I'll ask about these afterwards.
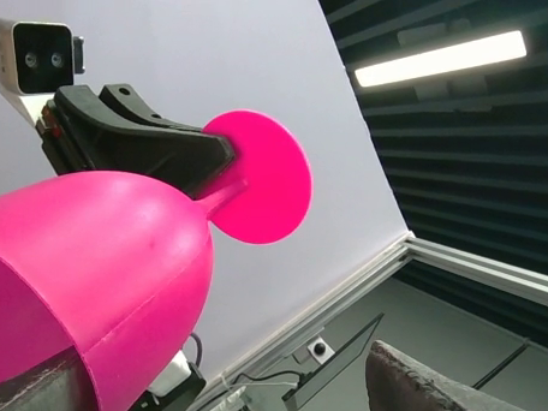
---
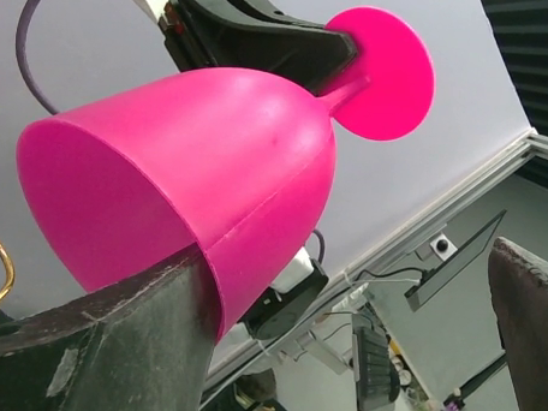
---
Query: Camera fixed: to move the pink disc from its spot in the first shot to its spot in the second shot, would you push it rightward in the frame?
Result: yes
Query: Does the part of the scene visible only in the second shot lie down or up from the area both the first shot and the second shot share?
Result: down
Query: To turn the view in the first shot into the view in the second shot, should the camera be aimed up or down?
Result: down
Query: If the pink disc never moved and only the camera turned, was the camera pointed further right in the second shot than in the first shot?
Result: no
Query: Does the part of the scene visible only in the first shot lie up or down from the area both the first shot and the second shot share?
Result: up
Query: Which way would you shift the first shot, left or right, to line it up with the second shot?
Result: right
